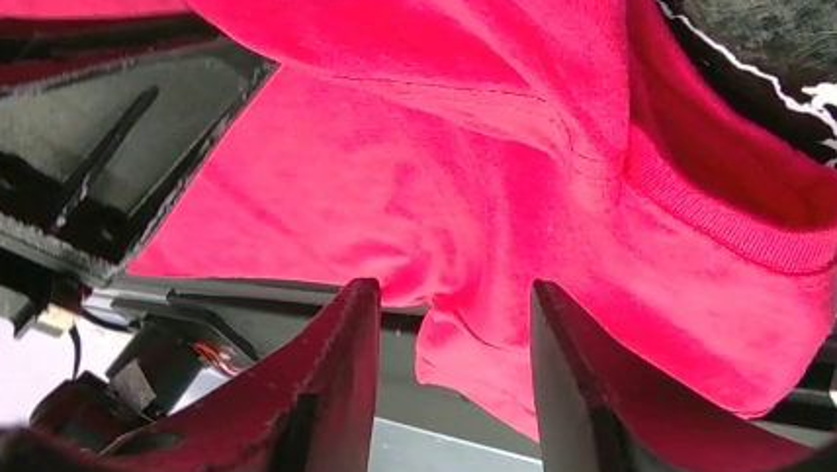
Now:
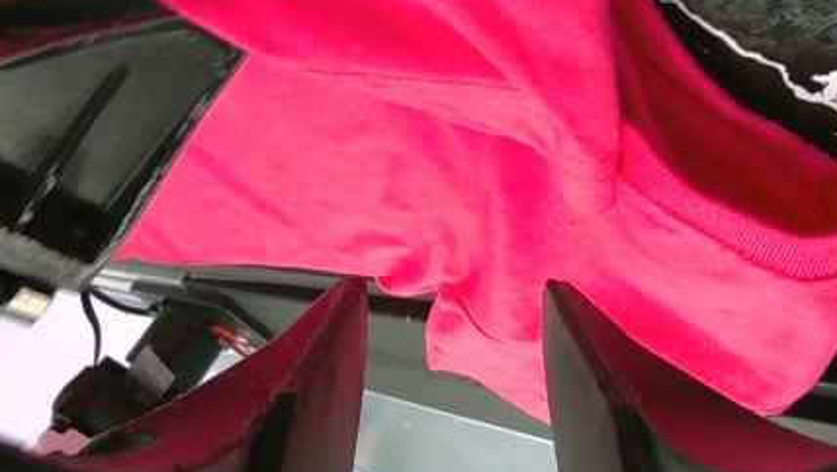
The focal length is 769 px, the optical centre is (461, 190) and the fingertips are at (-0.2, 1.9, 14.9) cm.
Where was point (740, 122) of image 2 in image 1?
[735, 128]
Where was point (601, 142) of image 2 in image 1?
[612, 142]
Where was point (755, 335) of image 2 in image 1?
[741, 336]
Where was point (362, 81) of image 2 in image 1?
[387, 87]
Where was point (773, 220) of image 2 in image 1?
[765, 217]
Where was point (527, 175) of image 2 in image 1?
[532, 181]
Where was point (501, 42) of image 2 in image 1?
[524, 48]
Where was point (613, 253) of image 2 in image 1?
[609, 258]
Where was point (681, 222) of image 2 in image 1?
[680, 221]
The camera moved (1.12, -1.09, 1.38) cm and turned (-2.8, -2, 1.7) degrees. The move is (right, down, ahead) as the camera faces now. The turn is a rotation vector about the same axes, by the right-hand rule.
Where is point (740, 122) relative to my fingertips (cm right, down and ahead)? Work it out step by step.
Same point in image 1: (735, 128)
Lens distortion: small
Corrected for the turn = (735, 128) rotated by (2.8, 2, -1.7) degrees = (765, 80)
Shift in y = 80 − 122 = -42 px
Pixels from centre = 80 − 190 = -110 px
Depth = (focal length × move down − pixels from centre × move ahead) ÷ shift = (769 × (-1.09) − (-110) × 1.38) ÷ (-42) = (-838.21 − (-151.8)) ÷ (-42) = -686.41 ÷ (-42) = 16.3 cm
Right of the camera = (x − centre x) × depth ÷ focal length = (740 − 461) × 16.3 ÷ 769 = 5.9 cm
Down from the camera = (y − centre y) × depth ÷ focal length = (122 − 190) × 16.3 ÷ 769 = -1.4 cm
From the fingertips = (right, down, depth) − fingertips = (5.9, -1.4, 16.3) − (-0.2, 1.9, 14.9) = (6.1, -3.3, 1.4) cm
Between the fingers? no
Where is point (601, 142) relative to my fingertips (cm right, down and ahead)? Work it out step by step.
Same point in image 1: (612, 142)
Lens distortion: small
Corrected for the turn = (612, 142) rotated by (2.8, 2, -1.7) degrees = (639, 99)
Shift in y = 99 − 142 = -43 px
Pixels from centre = 99 − 190 = -91 px
Depth = (focal length × move down − pixels from centre × move ahead) ÷ shift = (769 × (-1.09) − (-91) × 1.38) ÷ (-43) = (-838.21 − (-125.58)) ÷ (-43) = -712.63 ÷ (-43) = 16.6 cm
Right of the camera = (x − centre x) × depth ÷ focal length = (601 − 461) × 16.6 ÷ 769 = 3.0 cm
Down from the camera = (y − centre y) × depth ÷ focal length = (142 − 190) × 16.6 ÷ 769 = -1.0 cm
From the fingertips = (right, down, depth) − fingertips = (3.0, -1.0, 16.6) − (-0.2, 1.9, 14.9) = (3.2, -2.9, 1.7) cm
Between the fingers? no
